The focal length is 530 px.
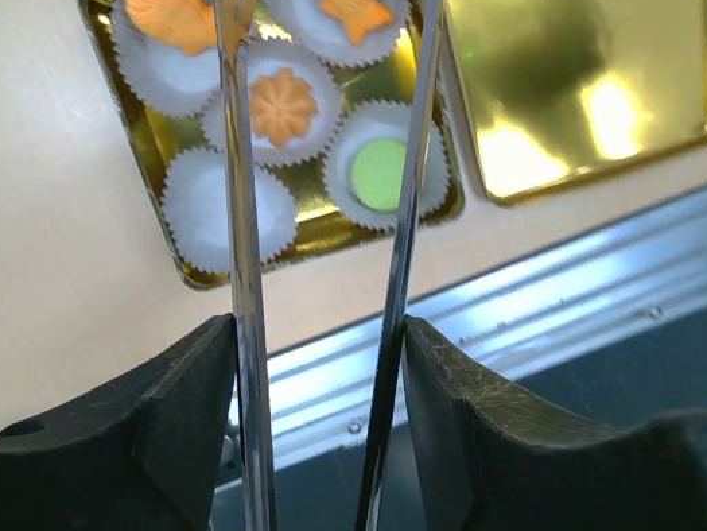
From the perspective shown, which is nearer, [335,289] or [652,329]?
[335,289]

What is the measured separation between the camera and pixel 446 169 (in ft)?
1.040

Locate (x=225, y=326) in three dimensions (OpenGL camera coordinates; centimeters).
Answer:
(-3.4, -1.6, -13.9)

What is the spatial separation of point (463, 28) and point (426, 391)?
278 mm

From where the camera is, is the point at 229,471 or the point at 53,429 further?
the point at 229,471

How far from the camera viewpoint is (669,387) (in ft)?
1.379

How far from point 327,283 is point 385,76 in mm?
141

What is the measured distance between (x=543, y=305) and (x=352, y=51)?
224 millimetres

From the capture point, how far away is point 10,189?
323 mm

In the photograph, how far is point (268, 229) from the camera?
324 millimetres

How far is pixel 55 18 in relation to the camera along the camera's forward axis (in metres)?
0.299

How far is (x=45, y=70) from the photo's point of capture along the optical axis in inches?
12.07

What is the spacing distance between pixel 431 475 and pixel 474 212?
27.3 centimetres

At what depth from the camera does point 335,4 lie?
0.291m

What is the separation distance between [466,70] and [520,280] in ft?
0.493

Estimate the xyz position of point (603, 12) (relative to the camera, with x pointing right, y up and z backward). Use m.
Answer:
(0.157, 0.158, -0.332)

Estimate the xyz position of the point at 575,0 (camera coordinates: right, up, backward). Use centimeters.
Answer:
(13.8, 16.4, -32.9)

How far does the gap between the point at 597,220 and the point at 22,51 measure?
0.385 metres

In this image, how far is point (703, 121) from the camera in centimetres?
35.9

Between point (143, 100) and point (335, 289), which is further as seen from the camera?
point (335, 289)

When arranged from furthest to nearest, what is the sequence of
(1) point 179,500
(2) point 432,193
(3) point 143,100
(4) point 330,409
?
(4) point 330,409 → (2) point 432,193 → (3) point 143,100 → (1) point 179,500

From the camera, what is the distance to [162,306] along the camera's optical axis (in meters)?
0.357

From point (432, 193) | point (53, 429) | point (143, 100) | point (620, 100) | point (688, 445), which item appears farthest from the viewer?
point (620, 100)
